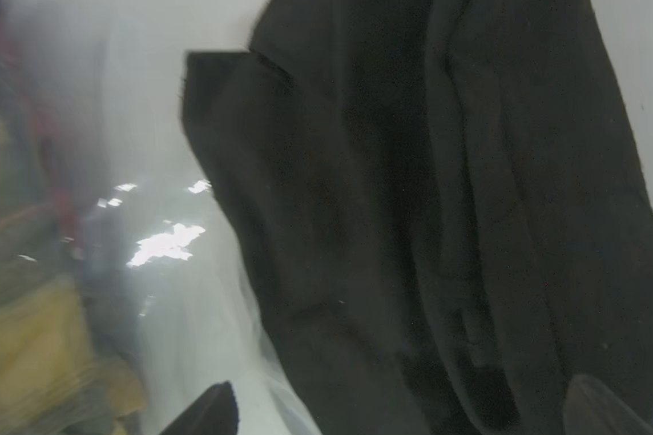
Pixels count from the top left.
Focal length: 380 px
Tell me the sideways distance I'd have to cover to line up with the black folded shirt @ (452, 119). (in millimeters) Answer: Right by 36 millimeters
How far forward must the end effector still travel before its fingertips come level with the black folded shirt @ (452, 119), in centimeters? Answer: 8.1 centimeters
